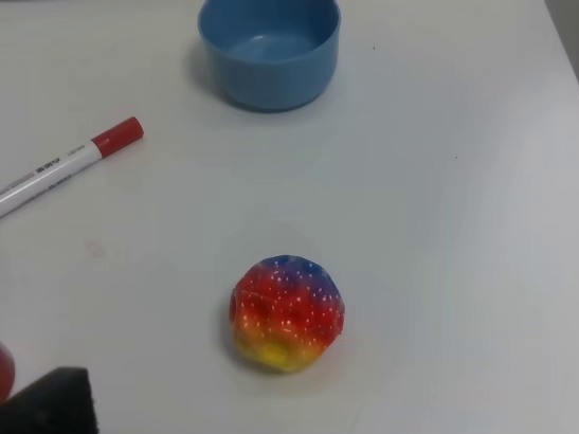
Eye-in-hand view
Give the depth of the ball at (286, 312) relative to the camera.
~35.8 centimeters
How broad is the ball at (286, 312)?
~6.8 centimeters
